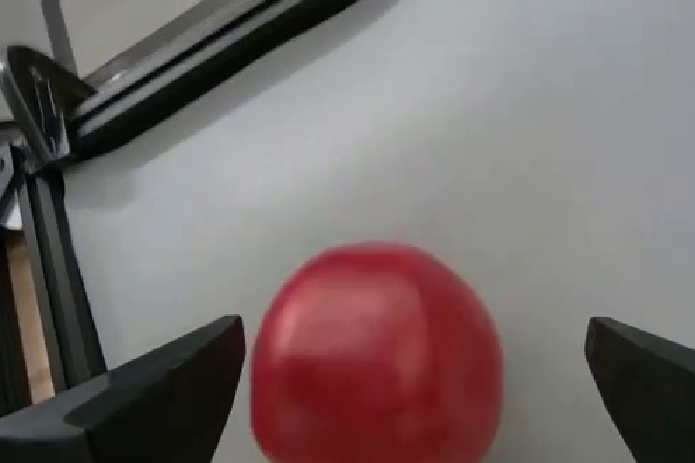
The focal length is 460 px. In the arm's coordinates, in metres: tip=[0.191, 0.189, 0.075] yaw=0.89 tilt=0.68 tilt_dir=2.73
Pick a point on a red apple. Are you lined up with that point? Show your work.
Red apple: pixel (380, 371)
Spot straight below the gripper: (423, 340)
Gap right in the picture ≈ -0.010 m
Gap up in the picture ≈ -0.008 m
Picture right, in the arm's axes = (cos(yaw), sin(yaw)) = (cos(0.89), sin(0.89)) = (0.629, 0.777)
Picture up, in the arm's axes = (-sin(yaw), cos(yaw)) = (-0.777, 0.629)
Move = gap right × picture right + gap up × picture up = -0.010 × (0.629, 0.777) + (-0.008) × (-0.777, 0.629) = (0.000, -0.013) m
New position = tip + move = (0.191, 0.189) + (0.000, -0.013) = (0.191, 0.176) m
Distance to move = √(0.000² + (-0.013)²) = 0.013 m
Lined up (within 0.02 m)? 0.013 < 0.02, so yes
